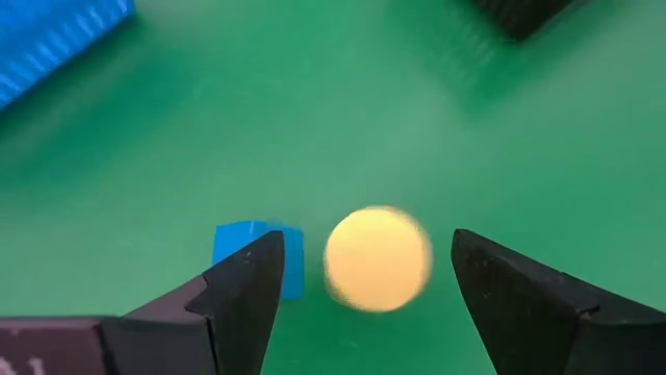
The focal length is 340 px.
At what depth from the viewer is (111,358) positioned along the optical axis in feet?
0.124

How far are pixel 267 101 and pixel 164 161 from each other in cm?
5.6

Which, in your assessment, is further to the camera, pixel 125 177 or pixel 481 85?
pixel 481 85

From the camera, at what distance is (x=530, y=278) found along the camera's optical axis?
0.232ft

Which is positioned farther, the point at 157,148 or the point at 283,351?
the point at 157,148

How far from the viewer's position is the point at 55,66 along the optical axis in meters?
0.162

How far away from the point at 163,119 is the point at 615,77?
0.234 metres

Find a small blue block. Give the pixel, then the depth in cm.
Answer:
(292, 265), 14.0 cm

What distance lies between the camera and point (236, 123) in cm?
16.1

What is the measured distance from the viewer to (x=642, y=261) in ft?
0.497

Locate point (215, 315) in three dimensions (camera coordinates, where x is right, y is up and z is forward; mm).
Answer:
(-22, -23, 61)

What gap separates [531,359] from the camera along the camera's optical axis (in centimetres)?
7.0

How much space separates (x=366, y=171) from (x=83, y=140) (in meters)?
0.133

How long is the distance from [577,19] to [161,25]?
0.227 m

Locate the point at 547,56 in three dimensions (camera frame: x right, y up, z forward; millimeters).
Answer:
(115, 72, 180)

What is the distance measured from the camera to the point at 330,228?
150 mm

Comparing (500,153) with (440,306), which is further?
(500,153)

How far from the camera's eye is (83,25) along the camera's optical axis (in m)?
0.160

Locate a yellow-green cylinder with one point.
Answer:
(379, 258)
